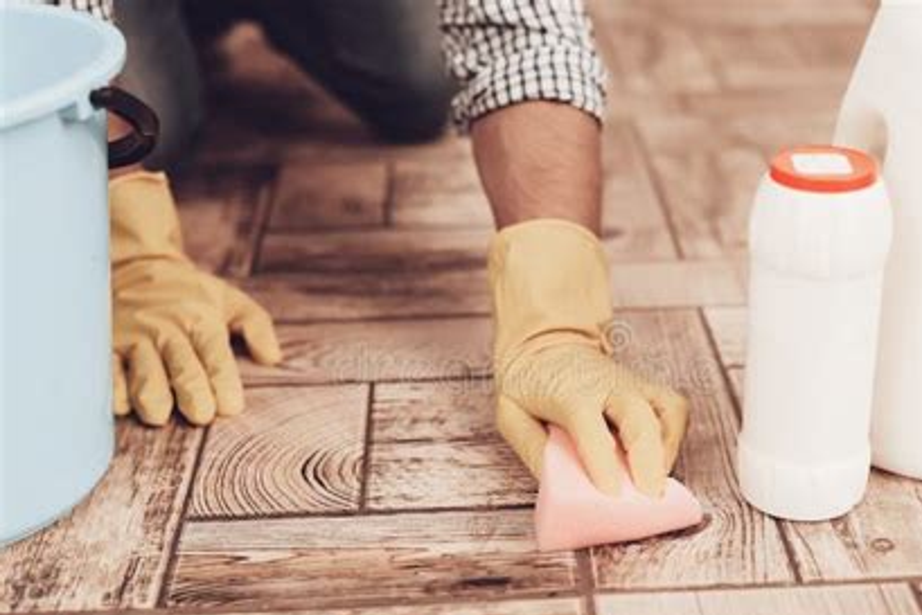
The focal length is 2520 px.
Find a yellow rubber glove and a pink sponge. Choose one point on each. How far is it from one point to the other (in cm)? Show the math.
Yellow rubber glove: at (571, 359), depth ≈ 150.1 cm
Pink sponge: at (598, 510), depth ≈ 138.7 cm
Gap in the image plane ≈ 8.4 cm
Depth gap = 150.1 − 138.7 = 11.4 cm
Distance = √(gap in the image plane² + depth gap²) = √(8.4² + 11.4²) = 14.2 cm
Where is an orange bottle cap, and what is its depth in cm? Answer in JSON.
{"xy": [823, 170], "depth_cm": 134.7}
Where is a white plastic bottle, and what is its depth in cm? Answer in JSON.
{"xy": [812, 332], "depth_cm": 137.1}
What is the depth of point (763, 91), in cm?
222.8
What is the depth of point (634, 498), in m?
1.394
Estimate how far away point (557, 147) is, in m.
1.612
